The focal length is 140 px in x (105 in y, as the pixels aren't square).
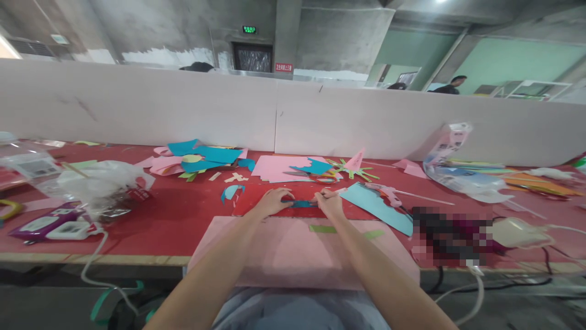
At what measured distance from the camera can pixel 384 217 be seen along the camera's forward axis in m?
0.406

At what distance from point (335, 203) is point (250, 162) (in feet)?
1.359

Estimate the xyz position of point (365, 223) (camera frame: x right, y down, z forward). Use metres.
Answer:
(0.213, 0.209, 0.387)

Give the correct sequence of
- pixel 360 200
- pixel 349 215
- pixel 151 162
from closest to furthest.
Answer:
pixel 349 215 < pixel 360 200 < pixel 151 162

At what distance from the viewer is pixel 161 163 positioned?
0.535m

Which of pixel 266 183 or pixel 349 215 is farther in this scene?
pixel 266 183

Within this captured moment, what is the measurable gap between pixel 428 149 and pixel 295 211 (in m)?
0.795

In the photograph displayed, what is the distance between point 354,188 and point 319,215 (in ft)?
0.687

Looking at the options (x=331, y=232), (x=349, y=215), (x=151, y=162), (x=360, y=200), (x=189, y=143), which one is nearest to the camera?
(x=331, y=232)

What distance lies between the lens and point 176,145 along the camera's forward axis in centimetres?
64.6

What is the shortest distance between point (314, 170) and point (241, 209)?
0.346 metres

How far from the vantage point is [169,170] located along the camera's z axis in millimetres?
516

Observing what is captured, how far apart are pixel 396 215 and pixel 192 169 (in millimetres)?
698

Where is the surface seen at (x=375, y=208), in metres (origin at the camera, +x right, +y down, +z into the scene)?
(0.272, 0.177, 0.440)

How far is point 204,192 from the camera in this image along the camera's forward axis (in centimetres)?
45.5

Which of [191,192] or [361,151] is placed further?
[361,151]

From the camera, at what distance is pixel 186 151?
2.102 ft

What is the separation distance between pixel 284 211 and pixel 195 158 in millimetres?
459

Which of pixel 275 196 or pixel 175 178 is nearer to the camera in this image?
pixel 275 196

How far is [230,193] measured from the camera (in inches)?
17.80

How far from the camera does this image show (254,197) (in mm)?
442

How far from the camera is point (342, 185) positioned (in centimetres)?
53.8

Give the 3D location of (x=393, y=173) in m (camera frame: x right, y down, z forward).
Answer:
(0.494, 0.052, 0.666)
